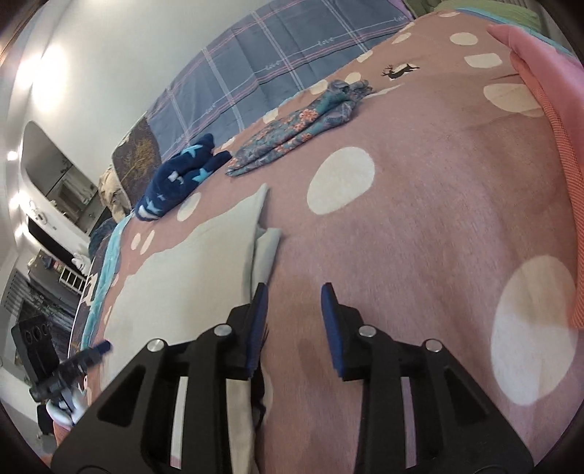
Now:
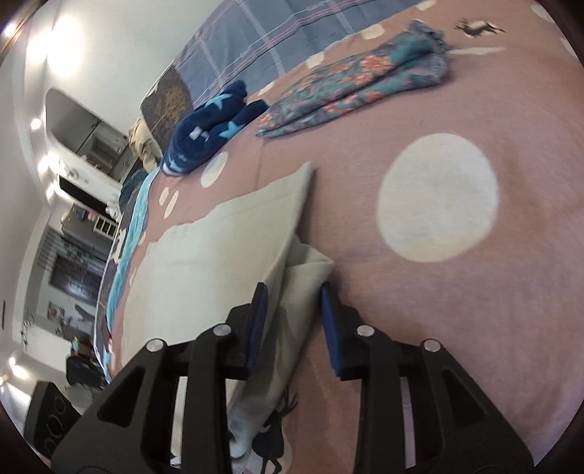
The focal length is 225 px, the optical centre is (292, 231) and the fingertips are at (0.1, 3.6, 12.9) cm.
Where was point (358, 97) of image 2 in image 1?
[296, 138]
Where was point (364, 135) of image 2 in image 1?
[300, 161]
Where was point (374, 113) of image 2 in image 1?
[306, 148]
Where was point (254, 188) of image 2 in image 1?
[226, 210]
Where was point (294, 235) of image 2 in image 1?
[256, 229]
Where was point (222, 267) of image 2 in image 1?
[201, 277]
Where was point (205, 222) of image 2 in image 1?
[184, 244]
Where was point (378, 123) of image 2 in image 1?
[308, 153]
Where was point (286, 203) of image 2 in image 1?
[251, 213]
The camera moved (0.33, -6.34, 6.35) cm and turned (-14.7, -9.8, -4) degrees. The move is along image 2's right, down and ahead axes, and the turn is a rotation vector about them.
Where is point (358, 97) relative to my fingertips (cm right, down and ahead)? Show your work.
Same point in image 1: (296, 138)
Lens distortion: too large to triangulate
Depth ≈ 15.1 cm
Right of the camera ≈ 5.2 cm
Down from the camera ≈ -10.7 cm
Offset = (right, down, depth) − fingertips = (5.2, -10.7, 15.1) − (0.1, 3.6, 12.9) = (5.1, -14.3, 2.2) cm
Is that point where the fingertips would close? no
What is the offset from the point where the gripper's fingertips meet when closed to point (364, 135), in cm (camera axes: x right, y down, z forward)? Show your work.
Same point in image 1: (300, 161)
Lens distortion: too large to triangulate
Depth ≈ 14.3 cm
Right of the camera ≈ 5.1 cm
Down from the camera ≈ -6.8 cm
Offset = (right, down, depth) − fingertips = (5.1, -6.8, 14.3) − (0.1, 3.6, 12.9) = (5.0, -10.4, 1.4) cm
Is that point where the fingertips would close? no
